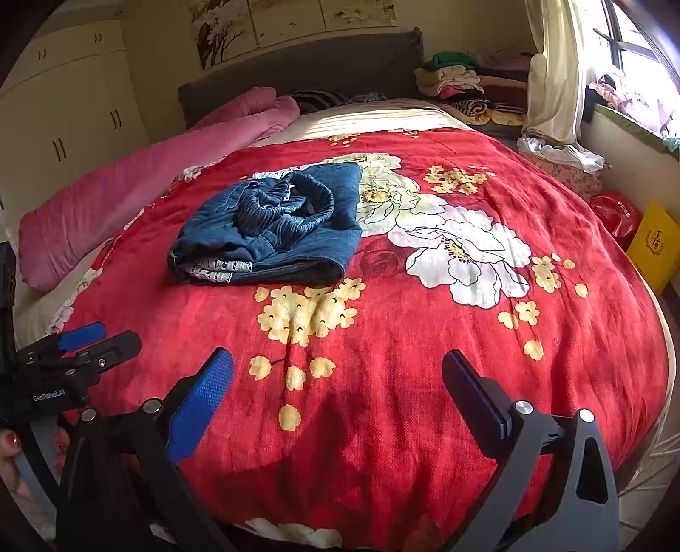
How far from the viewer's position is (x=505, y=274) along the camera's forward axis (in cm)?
19.6

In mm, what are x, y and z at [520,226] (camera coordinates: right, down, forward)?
(203, -59, 235)

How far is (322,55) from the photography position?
146.9 cm

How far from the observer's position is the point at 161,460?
42 millimetres

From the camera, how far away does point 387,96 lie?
5.243ft

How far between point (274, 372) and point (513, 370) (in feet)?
0.539

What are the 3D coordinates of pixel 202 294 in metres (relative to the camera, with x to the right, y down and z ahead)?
(-0.134, 0.015, 0.234)

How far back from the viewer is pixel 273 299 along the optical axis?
0.217 meters

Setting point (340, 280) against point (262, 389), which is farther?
point (340, 280)

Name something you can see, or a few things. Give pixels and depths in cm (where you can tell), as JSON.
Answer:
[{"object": "blanket", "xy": [425, 382], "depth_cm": 14.6}, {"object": "red bag", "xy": [616, 212]}, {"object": "pants", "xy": [272, 224], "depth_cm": 23.8}, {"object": "yellow box", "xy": [655, 246]}]

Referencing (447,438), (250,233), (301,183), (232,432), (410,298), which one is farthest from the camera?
(301,183)

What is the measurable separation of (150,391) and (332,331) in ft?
0.564

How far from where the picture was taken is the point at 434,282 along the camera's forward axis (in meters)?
0.202

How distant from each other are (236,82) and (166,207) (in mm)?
1981

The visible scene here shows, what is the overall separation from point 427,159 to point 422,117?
571 millimetres

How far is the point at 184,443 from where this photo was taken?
6.1 centimetres

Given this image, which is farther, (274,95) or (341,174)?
(274,95)

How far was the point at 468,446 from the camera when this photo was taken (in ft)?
0.377
